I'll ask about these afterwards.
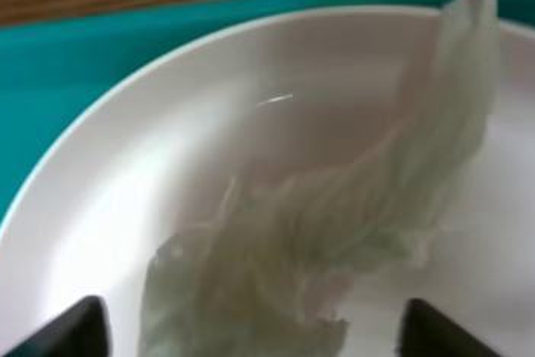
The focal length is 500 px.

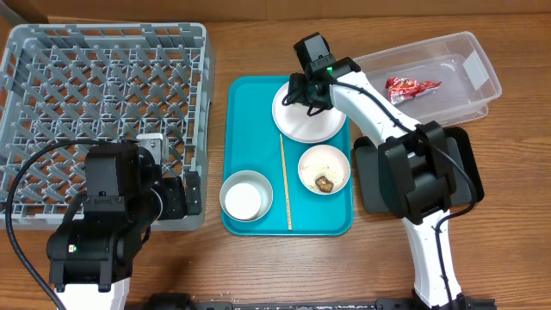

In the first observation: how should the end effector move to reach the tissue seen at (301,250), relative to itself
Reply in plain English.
1.1 centimeters right, 0.3 centimeters up and 1.9 centimeters forward, gripper frame.
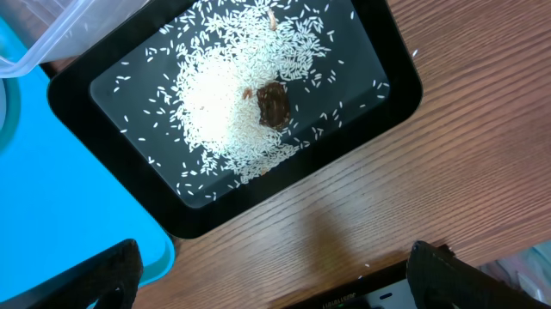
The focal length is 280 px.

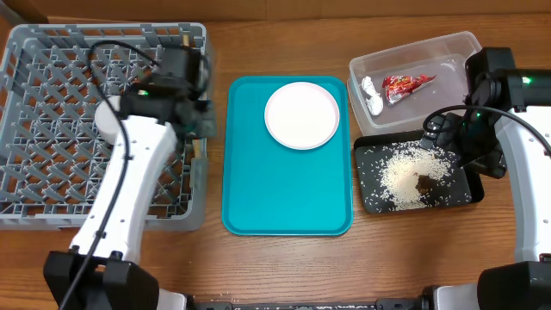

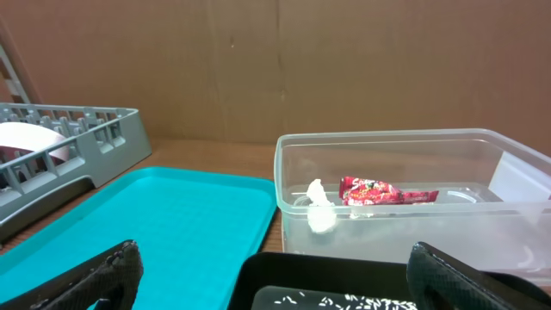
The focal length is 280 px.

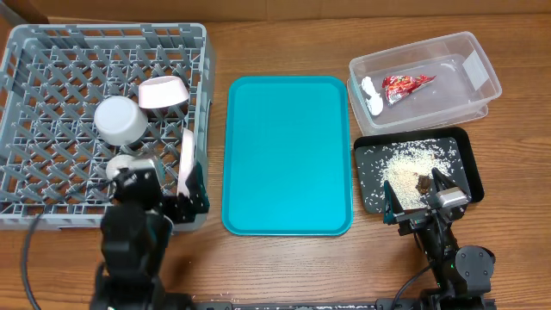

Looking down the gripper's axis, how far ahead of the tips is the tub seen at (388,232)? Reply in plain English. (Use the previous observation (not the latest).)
Close to 14.0 centimeters.
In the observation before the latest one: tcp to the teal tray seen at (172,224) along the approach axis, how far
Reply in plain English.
Approximately 25.0 centimeters.
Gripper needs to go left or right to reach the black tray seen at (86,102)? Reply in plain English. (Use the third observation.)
I'd say left.
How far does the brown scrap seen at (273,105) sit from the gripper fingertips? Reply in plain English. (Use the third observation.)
Distance is 17.4 centimeters.
